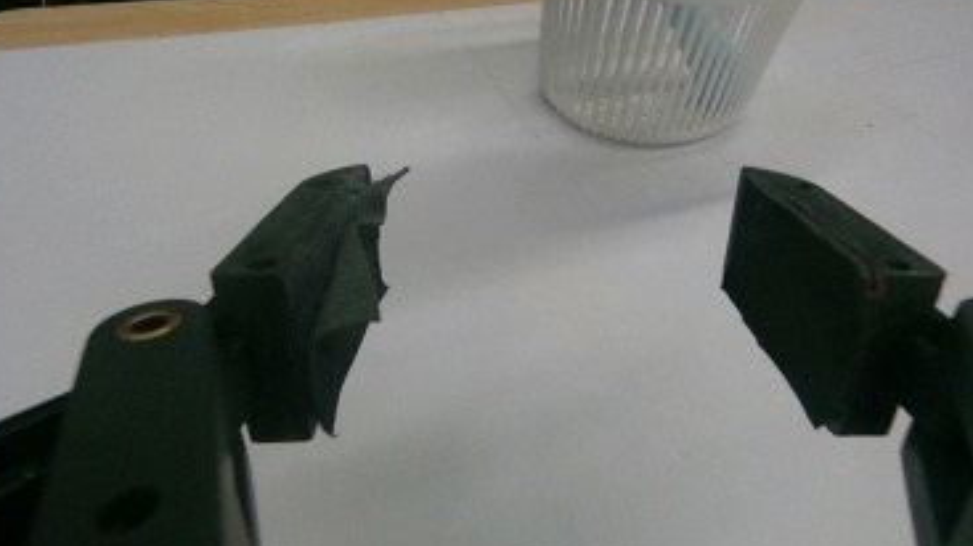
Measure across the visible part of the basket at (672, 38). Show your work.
Real span ≈ 12.2 cm
Edge pixels: (542, 35), (783, 35)
Span in pixels = 783 - 542 = 241 px
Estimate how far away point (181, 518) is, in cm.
4.8
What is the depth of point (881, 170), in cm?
32.4
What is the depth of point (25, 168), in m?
0.25
